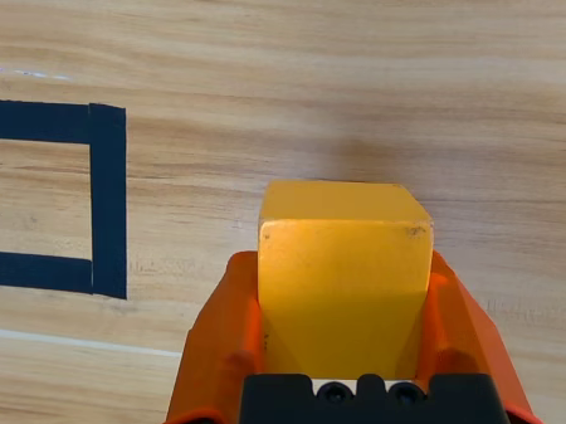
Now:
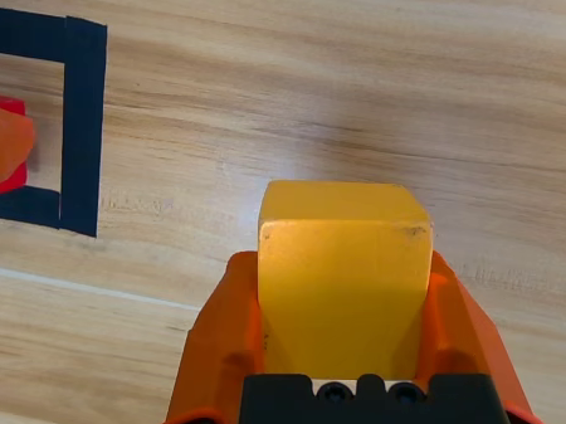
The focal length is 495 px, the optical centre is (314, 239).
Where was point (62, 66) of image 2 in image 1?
[87, 147]
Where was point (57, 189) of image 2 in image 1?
[88, 257]
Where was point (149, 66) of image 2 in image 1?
[164, 140]
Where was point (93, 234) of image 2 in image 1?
[124, 297]
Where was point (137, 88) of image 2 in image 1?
[155, 161]
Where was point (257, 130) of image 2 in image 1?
hidden
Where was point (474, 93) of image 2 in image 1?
[466, 138]
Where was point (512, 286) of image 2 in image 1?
[524, 315]
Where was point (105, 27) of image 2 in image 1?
[123, 109]
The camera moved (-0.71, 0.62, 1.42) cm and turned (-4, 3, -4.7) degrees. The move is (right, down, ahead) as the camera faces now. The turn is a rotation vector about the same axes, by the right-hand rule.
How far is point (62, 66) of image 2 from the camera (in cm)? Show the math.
Same point in image 1: (87, 147)
Lens distortion: small
Corrected for the turn = (87, 147) rotated by (4, -3, 4.7) degrees = (61, 88)
Disparity in y = 88 - 66 = 22 px
Pixels from centre = 88 - 239 = -151 px
Depth = (focal length * move down - pixels from centre * move ahead) / disparity = (495 * 0.62 - (-151) * 1.42) / 22 = (306.9 - (-214.42)) / 22 = 521.32 / 22 = 23.7 cm
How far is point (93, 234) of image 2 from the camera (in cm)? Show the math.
Same point in image 1: (124, 297)
Lens distortion: small
Corrected for the turn = (124, 297) rotated by (4, -3, 4.7) degrees = (92, 246)
Disparity in y = 246 - 234 = 12 px
Pixels from centre = 246 - 239 = 7 px
Depth = (focal length * move down - pixels from centre * move ahead) / disparity = (495 * 0.62 - 7 * 1.42) / 12 = (306.9 - 9.94) / 12 = 296.96 / 12 = 24.7 cm
